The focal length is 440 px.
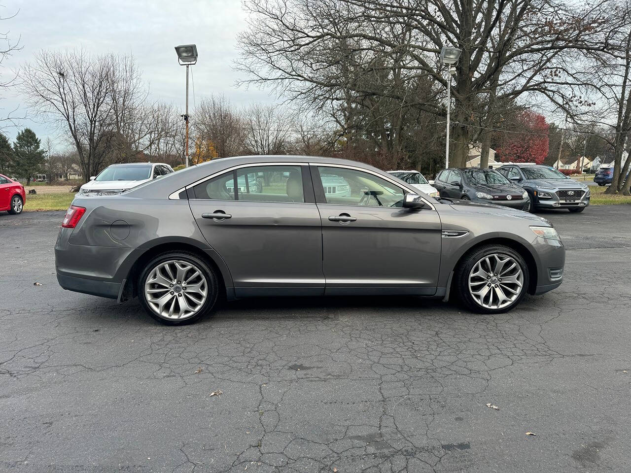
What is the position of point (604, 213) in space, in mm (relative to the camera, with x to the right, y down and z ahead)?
(10295, -816, 15609)

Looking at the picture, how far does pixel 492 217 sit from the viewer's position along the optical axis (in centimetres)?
456

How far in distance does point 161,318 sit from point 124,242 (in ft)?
2.64

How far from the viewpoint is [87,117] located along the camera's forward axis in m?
28.7

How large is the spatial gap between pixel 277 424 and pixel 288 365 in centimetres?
79

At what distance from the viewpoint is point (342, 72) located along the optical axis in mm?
19141

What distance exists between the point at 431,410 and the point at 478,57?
21.1m

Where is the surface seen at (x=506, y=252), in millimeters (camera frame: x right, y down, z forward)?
(1980, 161, 4555)

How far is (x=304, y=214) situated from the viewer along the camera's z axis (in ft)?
14.0

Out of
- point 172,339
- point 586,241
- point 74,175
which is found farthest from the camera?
point 74,175

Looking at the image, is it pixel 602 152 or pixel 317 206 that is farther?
pixel 602 152

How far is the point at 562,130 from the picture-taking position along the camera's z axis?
2089cm

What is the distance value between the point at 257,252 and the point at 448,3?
2173cm

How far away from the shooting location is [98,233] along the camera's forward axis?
418cm

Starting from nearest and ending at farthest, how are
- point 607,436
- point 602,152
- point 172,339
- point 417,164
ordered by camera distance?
point 607,436
point 172,339
point 602,152
point 417,164

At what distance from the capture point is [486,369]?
334 centimetres

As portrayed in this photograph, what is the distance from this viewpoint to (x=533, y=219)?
470cm

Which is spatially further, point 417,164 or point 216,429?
point 417,164

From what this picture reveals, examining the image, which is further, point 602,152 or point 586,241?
point 602,152

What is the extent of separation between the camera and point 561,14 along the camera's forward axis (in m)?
18.0

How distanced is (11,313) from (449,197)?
43.7 ft

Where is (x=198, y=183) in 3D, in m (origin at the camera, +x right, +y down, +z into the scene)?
(-1.15, -0.53, 4.33)

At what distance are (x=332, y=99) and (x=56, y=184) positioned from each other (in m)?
53.9
